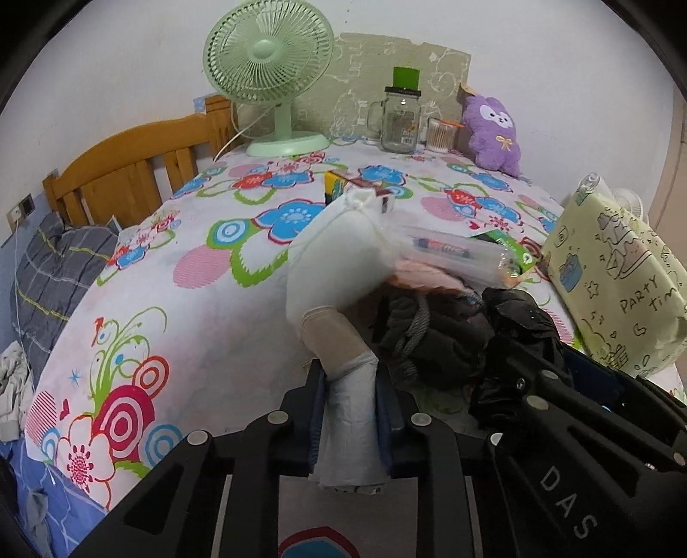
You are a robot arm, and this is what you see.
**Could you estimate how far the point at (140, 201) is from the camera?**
The depth is 595 mm.

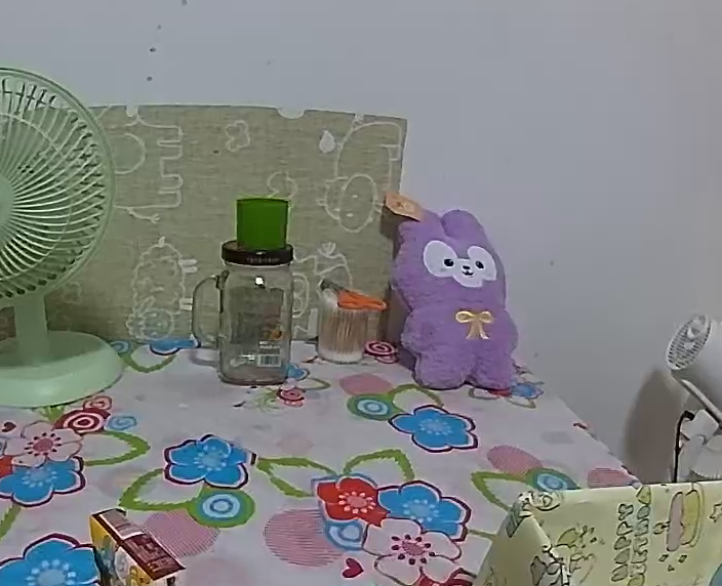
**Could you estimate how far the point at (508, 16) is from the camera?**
The depth is 742 mm.

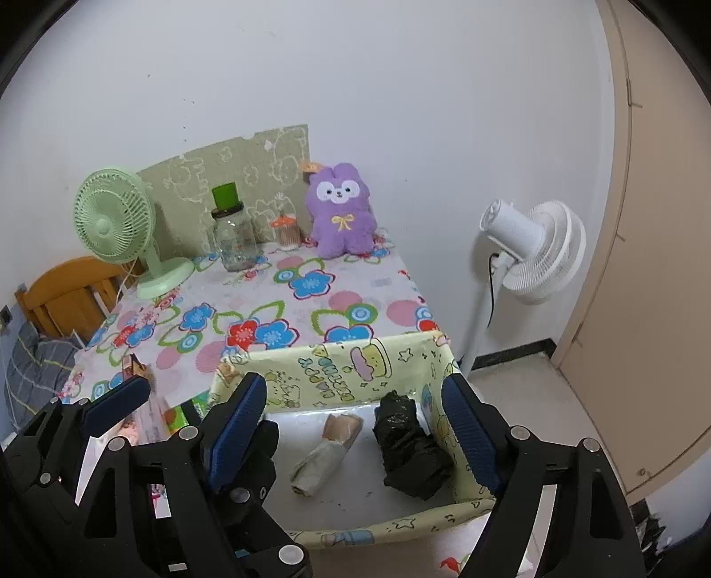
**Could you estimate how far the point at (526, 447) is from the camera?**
The depth is 61 mm.

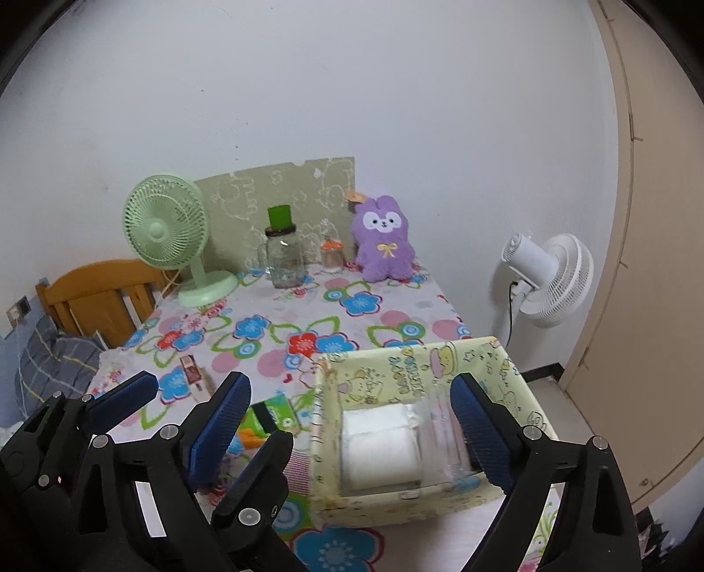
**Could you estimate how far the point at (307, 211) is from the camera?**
The depth is 674 mm.

